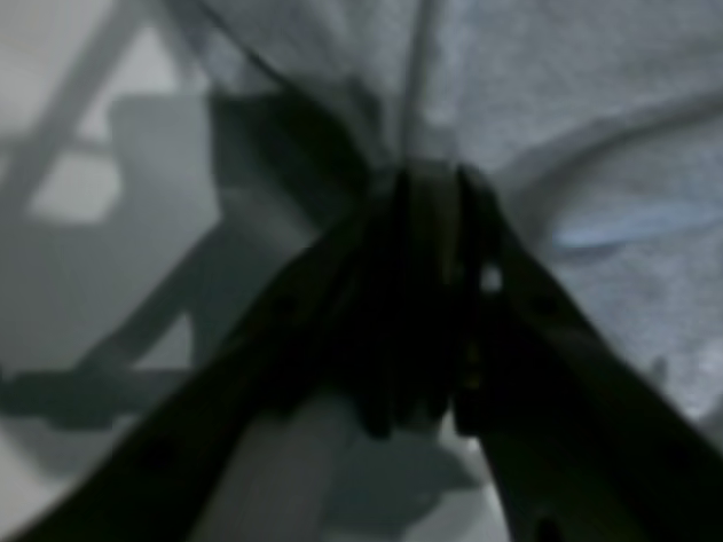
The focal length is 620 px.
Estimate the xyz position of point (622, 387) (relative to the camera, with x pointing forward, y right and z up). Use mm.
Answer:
(67, 29, -13)

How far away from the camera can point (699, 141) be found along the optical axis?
0.14 metres

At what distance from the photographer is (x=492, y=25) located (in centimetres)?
13.6

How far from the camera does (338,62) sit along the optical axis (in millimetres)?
141

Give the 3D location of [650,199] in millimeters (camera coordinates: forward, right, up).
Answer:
(149, 72, 18)

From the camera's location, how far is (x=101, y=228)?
15.8 centimetres

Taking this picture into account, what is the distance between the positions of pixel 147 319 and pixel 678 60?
5.78 inches

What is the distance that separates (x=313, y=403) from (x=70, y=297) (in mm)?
108

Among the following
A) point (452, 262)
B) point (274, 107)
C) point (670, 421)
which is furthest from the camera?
point (274, 107)

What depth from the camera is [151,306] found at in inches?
6.53

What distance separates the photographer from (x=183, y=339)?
0.17 m

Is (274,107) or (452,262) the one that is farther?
(274,107)

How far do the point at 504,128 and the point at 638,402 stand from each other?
9.4 centimetres

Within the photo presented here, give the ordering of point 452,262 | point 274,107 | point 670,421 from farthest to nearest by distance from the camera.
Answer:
point 274,107 → point 452,262 → point 670,421

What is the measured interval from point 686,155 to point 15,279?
0.558 ft

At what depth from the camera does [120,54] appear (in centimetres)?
14.1

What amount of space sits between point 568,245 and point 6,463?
0.550 feet

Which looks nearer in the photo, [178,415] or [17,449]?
[178,415]

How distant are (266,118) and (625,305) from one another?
103 mm

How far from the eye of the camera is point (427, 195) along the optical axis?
0.10 meters

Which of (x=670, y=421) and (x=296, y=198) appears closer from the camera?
(x=670, y=421)

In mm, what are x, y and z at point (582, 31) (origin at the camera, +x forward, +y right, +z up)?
(137, 51, 55)

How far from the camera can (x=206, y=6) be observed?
0.14m
